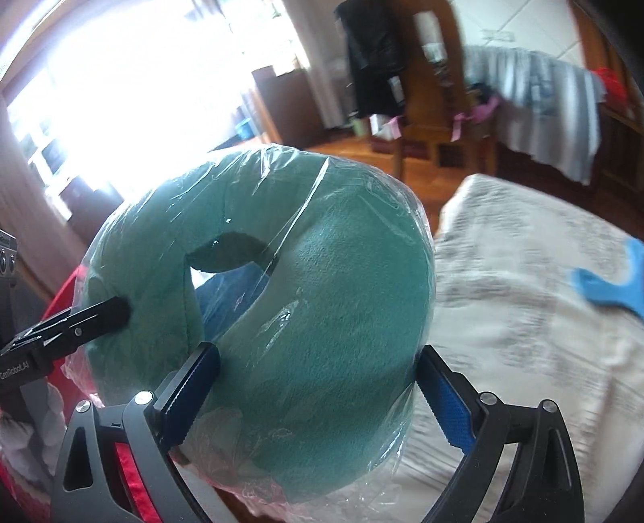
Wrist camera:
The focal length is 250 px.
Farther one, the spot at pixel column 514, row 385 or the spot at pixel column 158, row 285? the spot at pixel column 514, row 385
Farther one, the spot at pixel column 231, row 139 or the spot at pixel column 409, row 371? the spot at pixel column 231, row 139
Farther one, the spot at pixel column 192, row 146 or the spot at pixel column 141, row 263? the spot at pixel column 192, row 146
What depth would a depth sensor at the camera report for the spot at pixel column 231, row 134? 3530 millimetres
